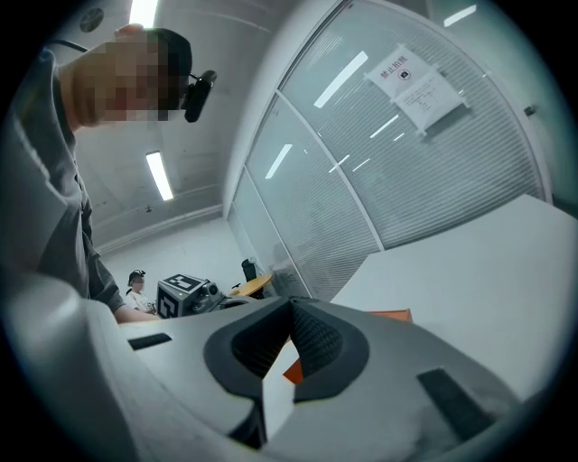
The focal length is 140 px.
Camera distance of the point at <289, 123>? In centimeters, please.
101.2 cm
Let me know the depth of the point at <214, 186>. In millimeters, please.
3095 mm
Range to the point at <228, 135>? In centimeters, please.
184.9 cm
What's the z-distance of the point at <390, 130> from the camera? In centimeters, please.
53.9 cm
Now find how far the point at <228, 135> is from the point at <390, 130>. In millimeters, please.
2238 mm
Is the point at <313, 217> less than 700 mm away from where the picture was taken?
No
